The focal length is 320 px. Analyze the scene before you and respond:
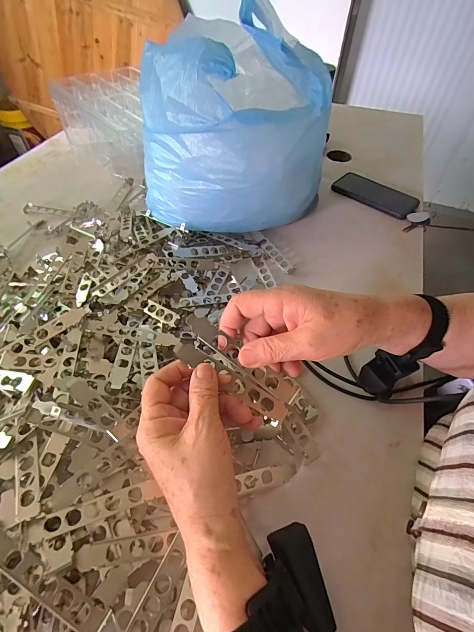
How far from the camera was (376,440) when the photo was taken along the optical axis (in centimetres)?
35.7

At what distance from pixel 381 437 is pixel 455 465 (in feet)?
0.454

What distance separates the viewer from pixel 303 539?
0.272 m

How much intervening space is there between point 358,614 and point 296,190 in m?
0.504

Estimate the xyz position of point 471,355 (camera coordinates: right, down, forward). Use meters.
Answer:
(0.241, 0.041, 0.327)

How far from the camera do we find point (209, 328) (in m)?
0.292

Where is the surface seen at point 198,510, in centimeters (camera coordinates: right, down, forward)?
(-2.7, 13.6, 22.2)

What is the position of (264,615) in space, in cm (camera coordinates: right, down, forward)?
(1.8, 19.1, 20.2)

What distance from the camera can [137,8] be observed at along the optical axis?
1460 mm

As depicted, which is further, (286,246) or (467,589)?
(286,246)

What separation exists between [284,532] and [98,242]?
17.67 inches

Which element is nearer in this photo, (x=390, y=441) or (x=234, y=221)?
(x=390, y=441)

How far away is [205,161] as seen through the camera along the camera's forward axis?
1.418ft

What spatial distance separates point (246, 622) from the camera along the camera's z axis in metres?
0.201

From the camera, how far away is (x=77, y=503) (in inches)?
10.87

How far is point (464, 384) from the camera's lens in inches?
14.96

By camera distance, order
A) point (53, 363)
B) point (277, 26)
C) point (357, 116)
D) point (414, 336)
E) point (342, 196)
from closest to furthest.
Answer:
point (414, 336)
point (53, 363)
point (277, 26)
point (342, 196)
point (357, 116)

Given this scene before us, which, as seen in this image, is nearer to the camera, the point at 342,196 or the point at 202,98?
the point at 202,98

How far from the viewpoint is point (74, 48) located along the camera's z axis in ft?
5.275

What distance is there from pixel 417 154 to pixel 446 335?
2.093 ft

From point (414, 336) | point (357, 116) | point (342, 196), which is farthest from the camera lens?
point (357, 116)

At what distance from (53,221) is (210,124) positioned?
375 millimetres

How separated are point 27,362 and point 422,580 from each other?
1.293 feet
